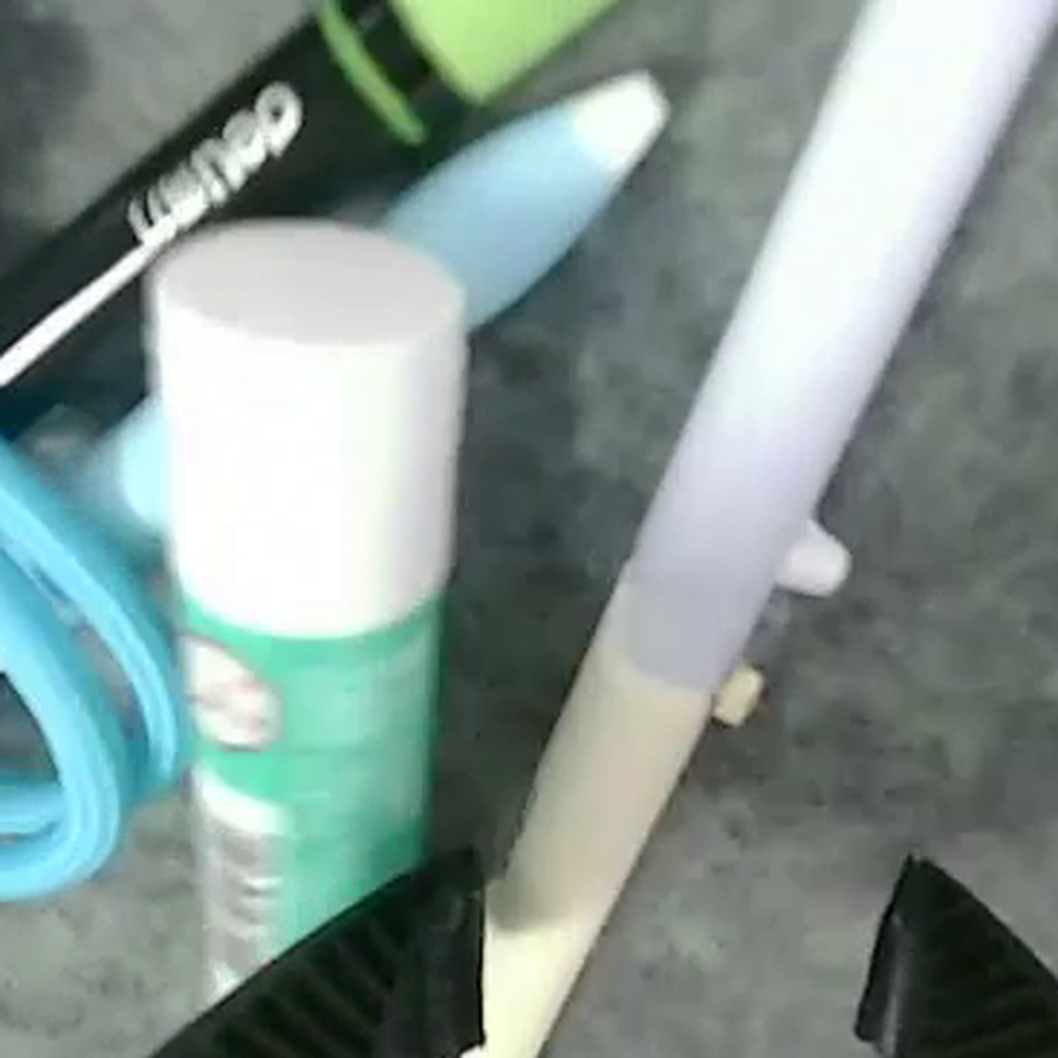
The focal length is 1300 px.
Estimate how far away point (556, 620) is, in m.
0.120
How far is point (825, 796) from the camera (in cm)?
12.6
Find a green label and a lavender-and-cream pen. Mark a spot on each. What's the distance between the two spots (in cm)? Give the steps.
Green label: at (336, 747), depth ≈ 9.9 cm
Lavender-and-cream pen: at (761, 466), depth ≈ 10.4 cm
Gap across the image ≈ 4.0 cm
Depth gap = 10.4 - 9.9 = 0.5 cm
Straight-line distance = √(gap across the image² + depth gap²) = √(4.0² + 0.5²) = 4.0 cm
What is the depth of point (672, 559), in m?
0.109
